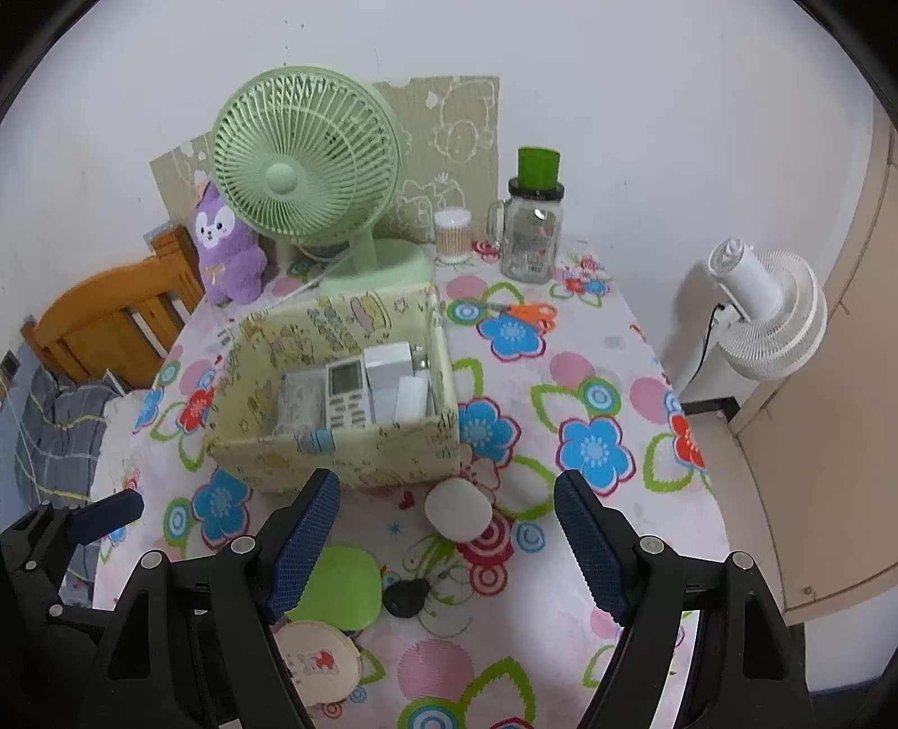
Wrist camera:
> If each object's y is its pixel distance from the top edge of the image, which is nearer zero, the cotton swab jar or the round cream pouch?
the cotton swab jar
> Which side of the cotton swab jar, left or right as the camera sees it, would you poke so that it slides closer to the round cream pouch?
right
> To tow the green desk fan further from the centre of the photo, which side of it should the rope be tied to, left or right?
left
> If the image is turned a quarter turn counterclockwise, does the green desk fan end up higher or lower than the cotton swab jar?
lower
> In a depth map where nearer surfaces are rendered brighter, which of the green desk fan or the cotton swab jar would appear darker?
the cotton swab jar
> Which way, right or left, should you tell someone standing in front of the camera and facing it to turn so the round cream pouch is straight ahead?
right
